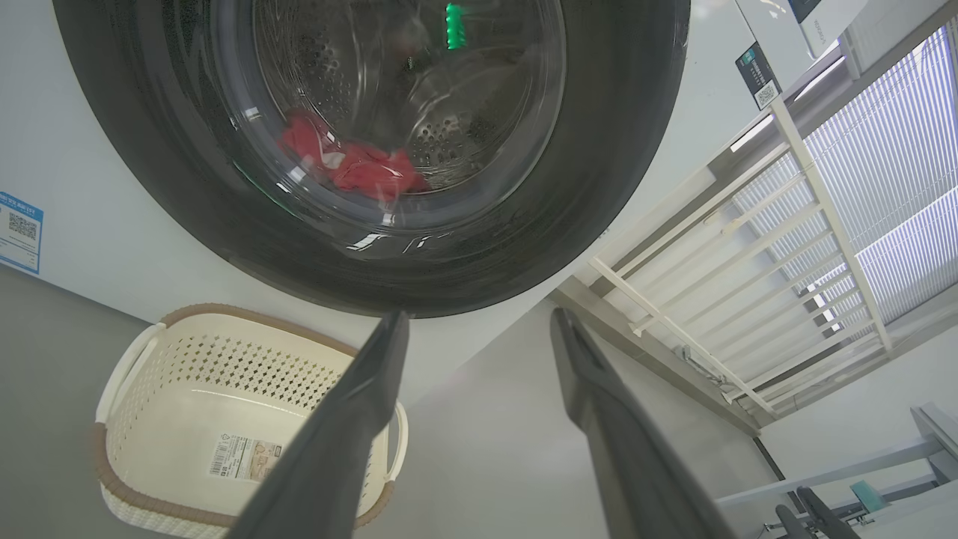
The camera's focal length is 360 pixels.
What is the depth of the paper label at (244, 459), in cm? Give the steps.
Physical size ~ 4.8 cm
Edges: (241, 479), (249, 438)
Size in the image = sqrt((249 - 241)**2 + (479 - 438)**2) = 42 px
Distance = focal length * physical size / size in the image = 360 * 4.8 / 42 = 41.1 cm
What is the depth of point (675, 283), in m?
1.67
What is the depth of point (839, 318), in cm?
180.6
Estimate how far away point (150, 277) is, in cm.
41.3
